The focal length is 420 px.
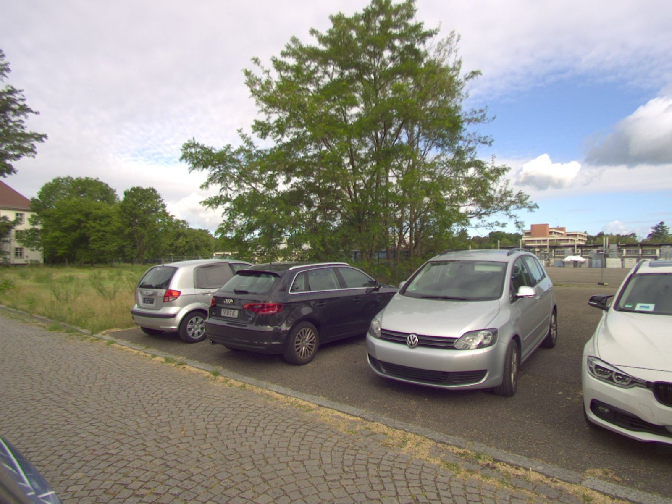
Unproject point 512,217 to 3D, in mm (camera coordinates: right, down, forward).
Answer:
(6821, -1299, 16029)

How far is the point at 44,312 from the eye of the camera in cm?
1168

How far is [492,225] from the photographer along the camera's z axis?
14.6m

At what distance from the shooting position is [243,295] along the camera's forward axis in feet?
19.7

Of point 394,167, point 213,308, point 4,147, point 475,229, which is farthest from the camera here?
point 4,147

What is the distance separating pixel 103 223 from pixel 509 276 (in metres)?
71.6

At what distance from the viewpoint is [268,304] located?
5.77 meters

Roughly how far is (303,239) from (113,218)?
2575 inches

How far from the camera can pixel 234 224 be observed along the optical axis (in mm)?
10677

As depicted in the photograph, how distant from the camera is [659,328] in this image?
3652mm

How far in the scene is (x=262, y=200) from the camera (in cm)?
1193

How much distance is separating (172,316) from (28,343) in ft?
10.7

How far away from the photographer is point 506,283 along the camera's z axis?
6025mm

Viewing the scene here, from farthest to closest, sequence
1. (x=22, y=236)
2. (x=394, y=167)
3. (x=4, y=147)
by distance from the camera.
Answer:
(x=22, y=236)
(x=4, y=147)
(x=394, y=167)

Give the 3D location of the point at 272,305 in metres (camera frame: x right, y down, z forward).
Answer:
(-0.86, 0.70, 5.72)

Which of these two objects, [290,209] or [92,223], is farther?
[92,223]

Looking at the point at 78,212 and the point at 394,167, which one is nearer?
the point at 394,167

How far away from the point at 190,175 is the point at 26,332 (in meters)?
5.61

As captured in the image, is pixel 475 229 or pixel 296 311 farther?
pixel 475 229

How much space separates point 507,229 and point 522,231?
1856 millimetres

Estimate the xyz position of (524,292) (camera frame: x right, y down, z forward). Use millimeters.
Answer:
(2284, 477, 5020)

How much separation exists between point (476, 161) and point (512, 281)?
483 inches

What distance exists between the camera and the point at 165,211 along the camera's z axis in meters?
61.1
